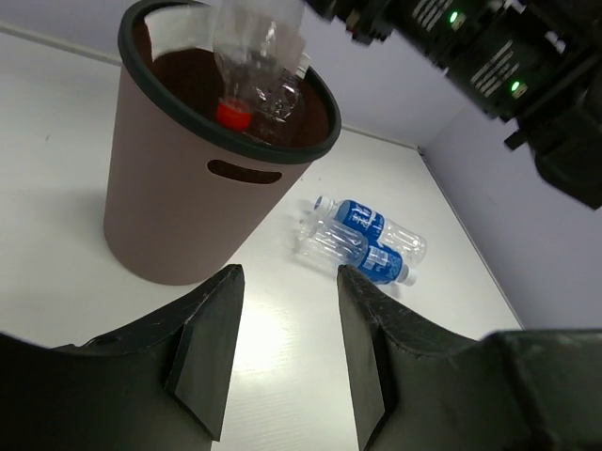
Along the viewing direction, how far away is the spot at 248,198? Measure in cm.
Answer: 31.1cm, roughly.
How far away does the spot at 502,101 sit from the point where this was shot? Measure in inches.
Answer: Its depth is about 9.7in.
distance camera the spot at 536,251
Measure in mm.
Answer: It's 822mm away.
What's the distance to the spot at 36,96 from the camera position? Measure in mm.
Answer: Maybe 485mm.
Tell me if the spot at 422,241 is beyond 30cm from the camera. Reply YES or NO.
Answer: YES
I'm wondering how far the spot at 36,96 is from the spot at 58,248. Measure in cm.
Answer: About 23.9cm.
